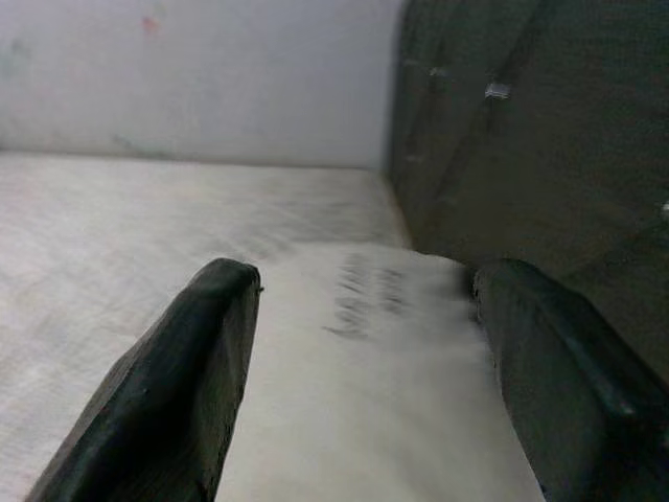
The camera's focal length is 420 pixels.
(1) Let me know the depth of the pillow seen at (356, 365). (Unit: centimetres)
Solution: 33.1 cm.
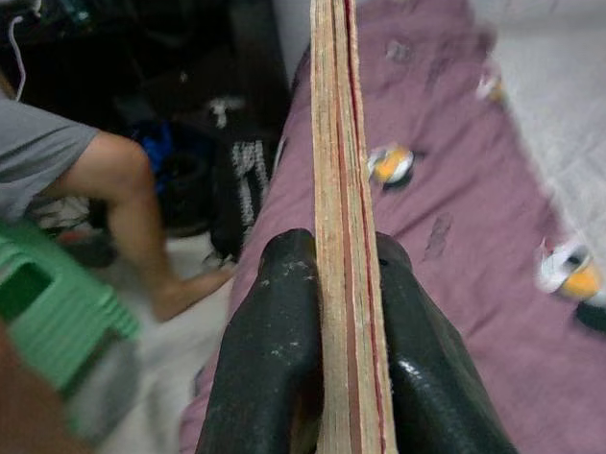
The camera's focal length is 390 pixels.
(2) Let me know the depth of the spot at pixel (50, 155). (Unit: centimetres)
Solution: 69.4 cm.
